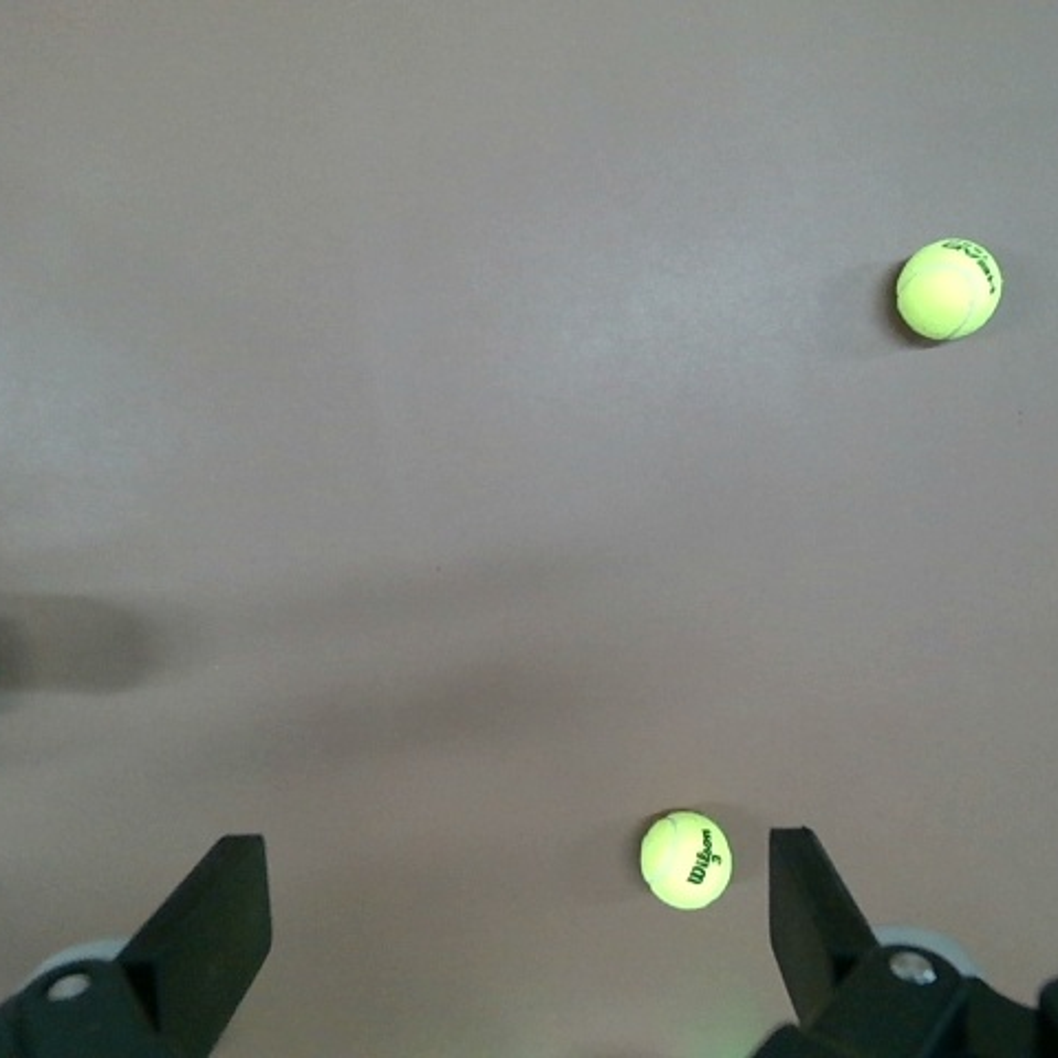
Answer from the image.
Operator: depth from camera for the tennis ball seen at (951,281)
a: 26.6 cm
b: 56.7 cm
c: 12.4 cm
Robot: b: 56.7 cm
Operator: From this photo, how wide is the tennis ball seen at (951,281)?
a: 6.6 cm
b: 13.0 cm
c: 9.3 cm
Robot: a: 6.6 cm
